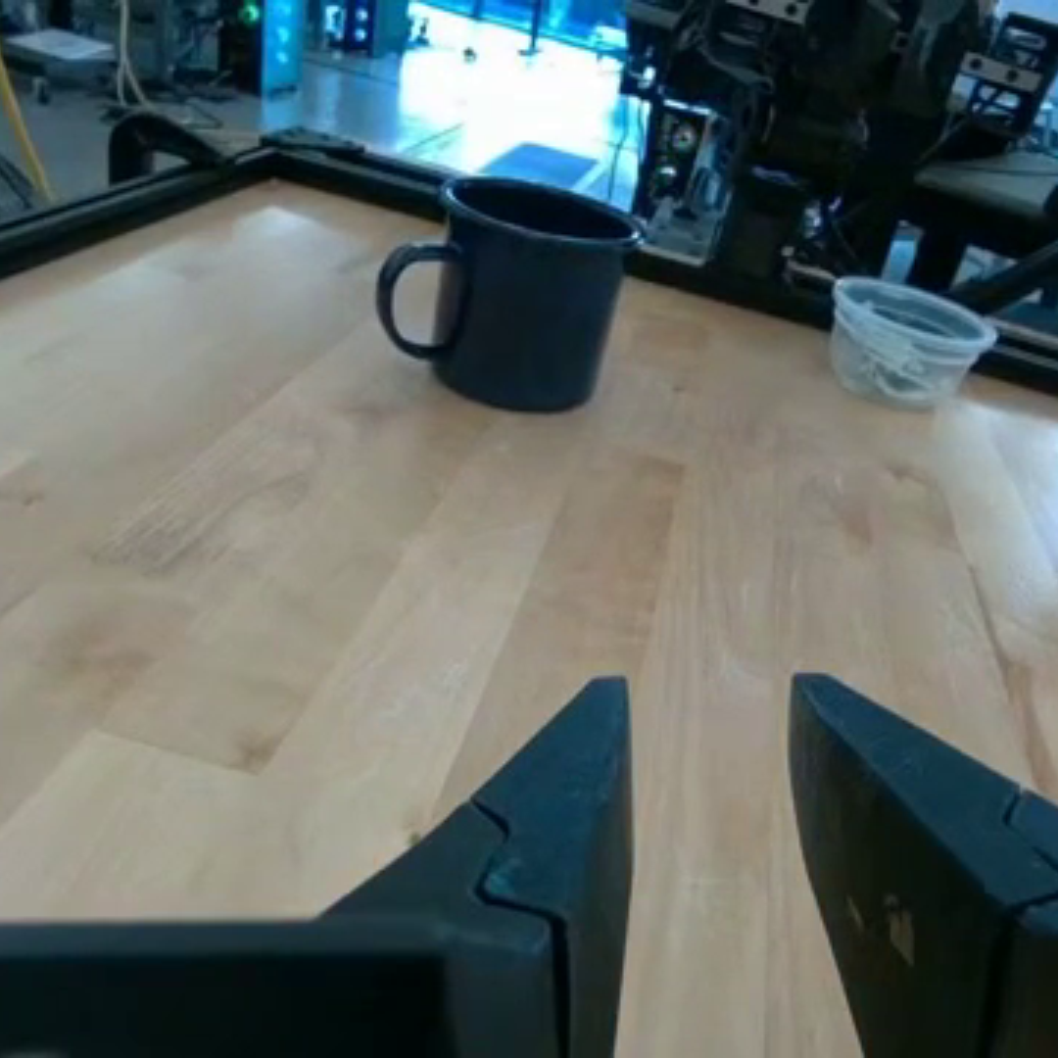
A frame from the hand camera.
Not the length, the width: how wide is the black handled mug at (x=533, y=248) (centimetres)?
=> about 10.9 centimetres
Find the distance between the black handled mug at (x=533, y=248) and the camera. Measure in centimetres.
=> about 43.1 centimetres
